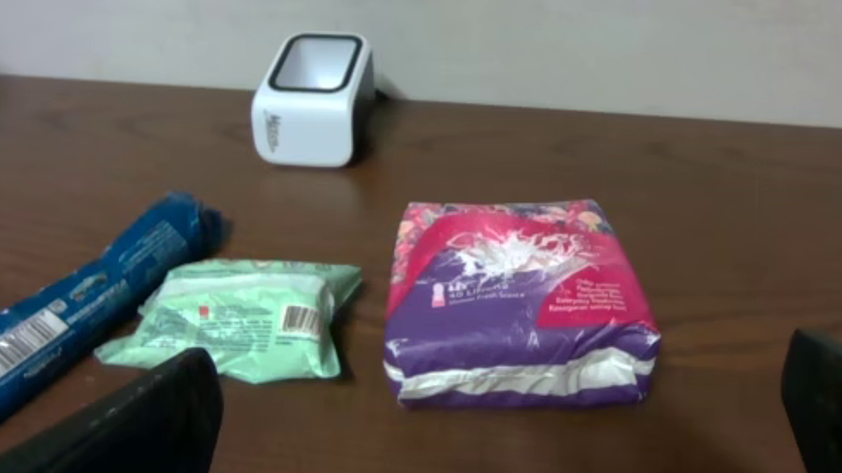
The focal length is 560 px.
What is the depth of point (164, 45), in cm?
64.1
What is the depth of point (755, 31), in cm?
56.3
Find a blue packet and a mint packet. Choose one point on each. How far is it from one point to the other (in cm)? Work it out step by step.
Blue packet: at (14, 351), depth ≈ 27.7 cm
Mint packet: at (243, 308), depth ≈ 30.0 cm
Gap across the image ≈ 10.7 cm
Depth gap = 30.0 − 27.7 = 2.3 cm
Distance = √(gap across the image² + depth gap²) = √(10.7² + 2.3²) = 10.9 cm
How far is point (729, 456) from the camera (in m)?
0.266
